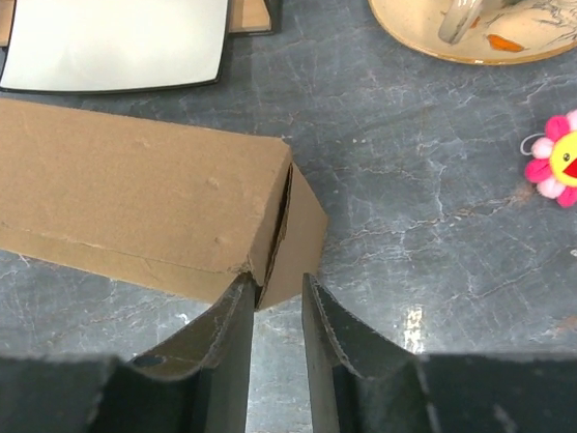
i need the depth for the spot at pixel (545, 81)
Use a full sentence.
From the lens, the spot at pixel (545, 81) is about 0.316 meters away.
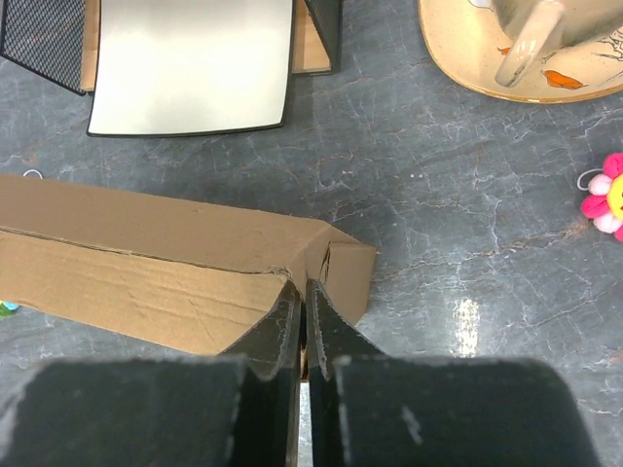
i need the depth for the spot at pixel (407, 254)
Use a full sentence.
From the lens, the spot at pixel (407, 254) is about 0.331 meters away.
